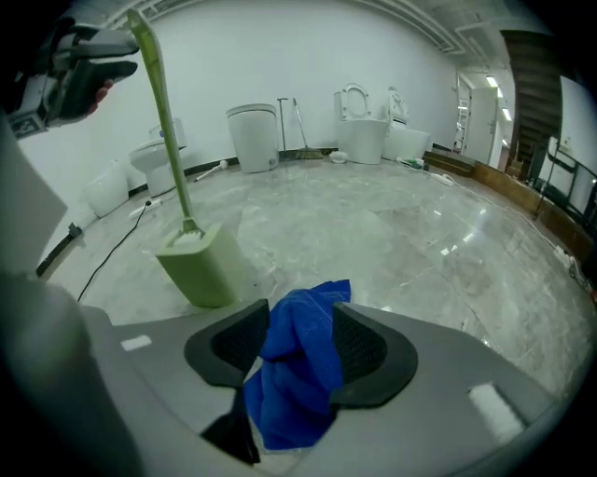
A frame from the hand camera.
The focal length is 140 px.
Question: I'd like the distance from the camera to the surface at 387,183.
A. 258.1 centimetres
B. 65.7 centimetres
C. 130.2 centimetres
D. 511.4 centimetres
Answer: B

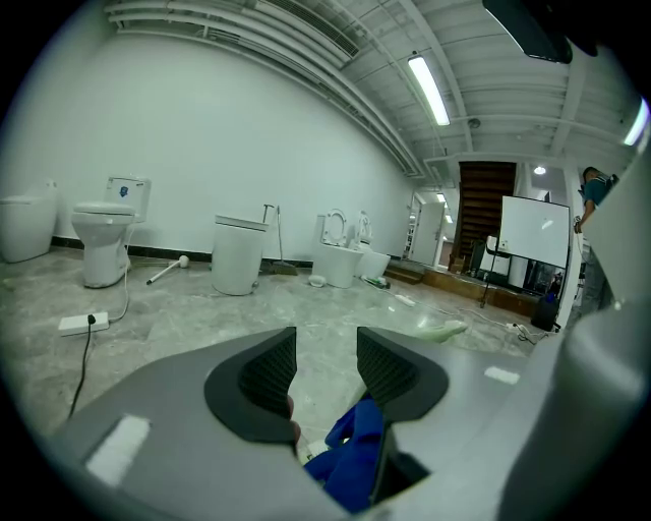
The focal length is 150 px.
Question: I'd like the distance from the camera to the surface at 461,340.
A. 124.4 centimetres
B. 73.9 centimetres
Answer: B

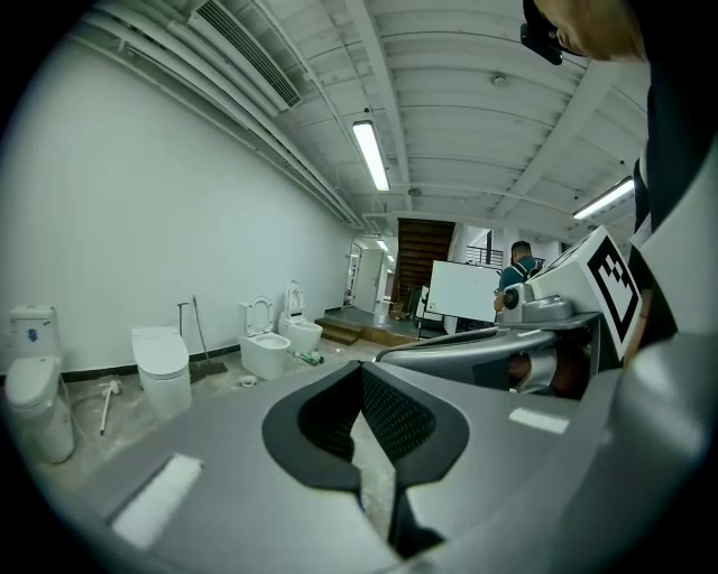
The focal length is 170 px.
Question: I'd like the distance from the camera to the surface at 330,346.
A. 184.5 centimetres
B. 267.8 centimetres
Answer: B

